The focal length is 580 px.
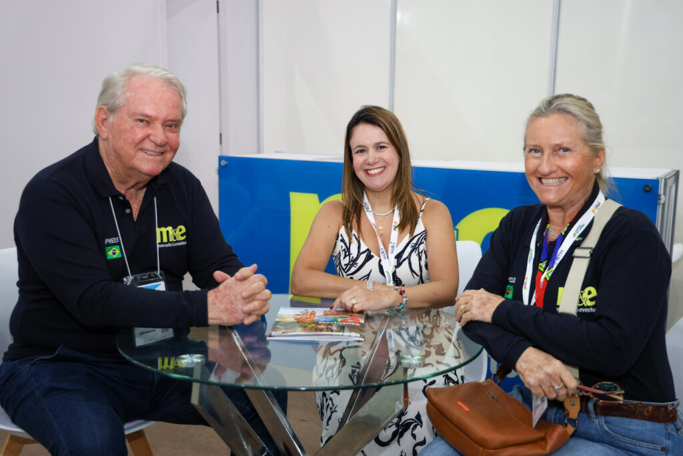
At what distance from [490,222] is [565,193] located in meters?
1.45

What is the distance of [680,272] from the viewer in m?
4.12

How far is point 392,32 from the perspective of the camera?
492 centimetres

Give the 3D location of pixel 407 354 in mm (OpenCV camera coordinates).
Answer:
(195, 374, 1715)

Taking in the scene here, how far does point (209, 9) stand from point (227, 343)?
4131 mm

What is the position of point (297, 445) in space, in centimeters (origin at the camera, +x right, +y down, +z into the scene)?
(-14, 71, 189)

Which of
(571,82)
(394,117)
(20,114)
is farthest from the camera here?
(571,82)

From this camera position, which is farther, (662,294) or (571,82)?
(571,82)

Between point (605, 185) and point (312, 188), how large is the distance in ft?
7.01

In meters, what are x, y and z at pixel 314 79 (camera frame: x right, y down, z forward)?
(-0.25, -1.36, 5.30)

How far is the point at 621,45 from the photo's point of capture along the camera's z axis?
4.16 meters

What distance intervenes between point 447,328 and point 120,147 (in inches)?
51.6

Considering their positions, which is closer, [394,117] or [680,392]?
[680,392]

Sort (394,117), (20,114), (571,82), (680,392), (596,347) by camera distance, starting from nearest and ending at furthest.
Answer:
(596,347)
(680,392)
(394,117)
(20,114)
(571,82)

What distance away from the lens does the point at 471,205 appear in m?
3.33

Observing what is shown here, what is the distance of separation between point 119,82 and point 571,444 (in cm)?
187

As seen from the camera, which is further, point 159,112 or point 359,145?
point 359,145

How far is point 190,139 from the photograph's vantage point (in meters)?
5.11

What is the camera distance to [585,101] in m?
1.85

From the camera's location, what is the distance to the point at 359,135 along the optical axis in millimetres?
2568

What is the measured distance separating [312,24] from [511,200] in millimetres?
2904

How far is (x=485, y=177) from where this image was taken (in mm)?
3283

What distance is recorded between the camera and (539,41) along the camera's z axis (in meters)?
4.39
